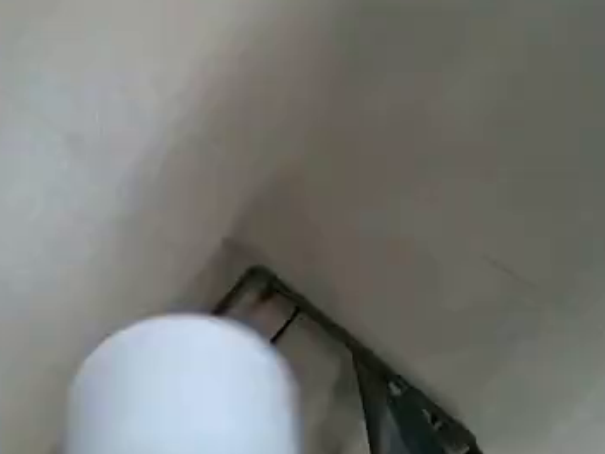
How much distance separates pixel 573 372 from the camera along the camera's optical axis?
31.2cm

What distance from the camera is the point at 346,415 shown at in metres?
0.316

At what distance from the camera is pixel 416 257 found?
0.298 meters

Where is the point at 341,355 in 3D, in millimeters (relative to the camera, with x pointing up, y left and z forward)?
(-58, -17, 310)

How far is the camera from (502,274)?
0.986 feet

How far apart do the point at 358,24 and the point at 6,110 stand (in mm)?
156

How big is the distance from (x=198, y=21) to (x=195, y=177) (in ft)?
0.218

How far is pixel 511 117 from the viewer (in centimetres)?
28.5

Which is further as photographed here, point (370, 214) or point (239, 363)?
point (370, 214)

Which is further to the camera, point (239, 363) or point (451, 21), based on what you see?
point (451, 21)

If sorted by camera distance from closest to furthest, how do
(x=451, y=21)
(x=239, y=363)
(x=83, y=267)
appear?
1. (x=239, y=363)
2. (x=451, y=21)
3. (x=83, y=267)

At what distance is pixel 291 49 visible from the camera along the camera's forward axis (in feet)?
0.905

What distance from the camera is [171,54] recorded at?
275 mm

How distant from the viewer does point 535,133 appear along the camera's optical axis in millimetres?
287

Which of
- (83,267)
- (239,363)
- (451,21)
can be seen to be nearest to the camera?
(239,363)

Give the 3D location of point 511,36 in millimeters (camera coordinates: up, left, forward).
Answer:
(77, -84, 277)

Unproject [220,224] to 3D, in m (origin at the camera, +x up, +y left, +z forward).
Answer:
(0.001, 0.036, 0.293)

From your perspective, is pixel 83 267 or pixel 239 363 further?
pixel 83 267

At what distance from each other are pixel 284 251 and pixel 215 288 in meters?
0.035

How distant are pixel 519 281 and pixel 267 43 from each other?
0.489 feet

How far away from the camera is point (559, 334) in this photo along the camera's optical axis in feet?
1.010

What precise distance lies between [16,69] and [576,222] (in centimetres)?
24.9
